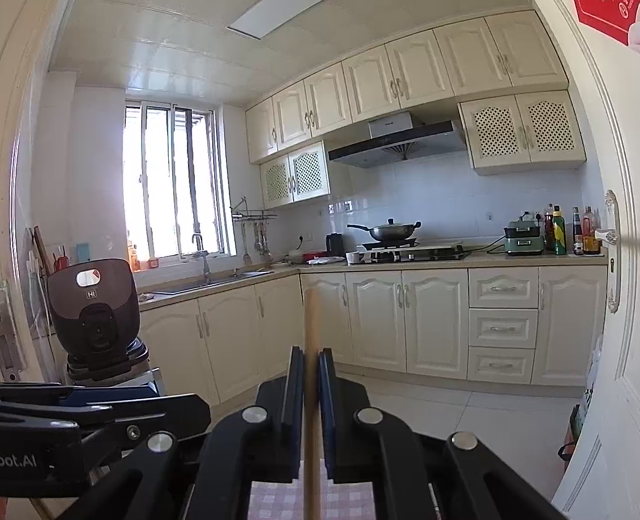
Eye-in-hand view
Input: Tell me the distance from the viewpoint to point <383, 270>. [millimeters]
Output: approx. 1819 millimeters
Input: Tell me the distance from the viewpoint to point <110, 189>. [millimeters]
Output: approx. 1668 millimeters
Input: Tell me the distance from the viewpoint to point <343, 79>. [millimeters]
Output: approx. 1941 millimeters
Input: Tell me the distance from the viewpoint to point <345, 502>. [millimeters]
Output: approx. 244 millimeters
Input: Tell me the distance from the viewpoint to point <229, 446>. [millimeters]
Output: approx. 62 millimeters
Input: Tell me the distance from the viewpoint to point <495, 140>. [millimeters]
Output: approx. 1504 millimeters
